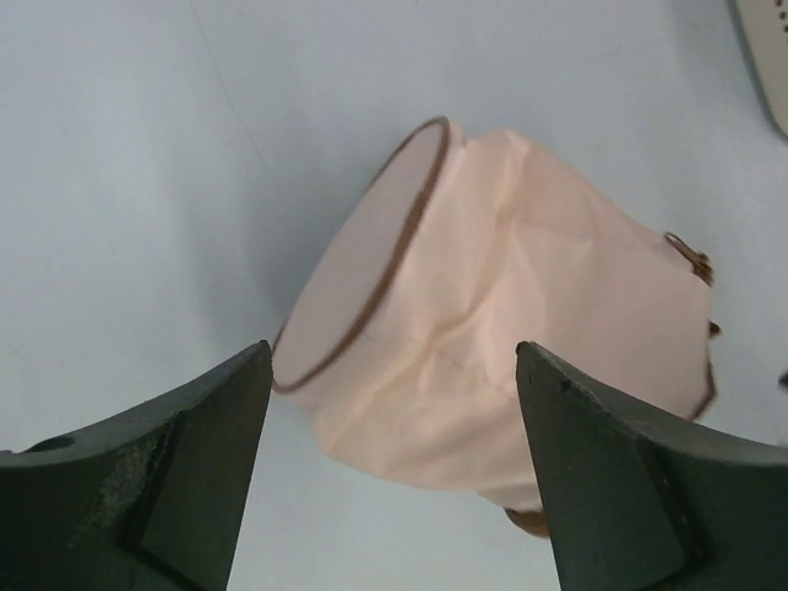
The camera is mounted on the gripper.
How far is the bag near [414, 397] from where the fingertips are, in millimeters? Close to 71 mm.
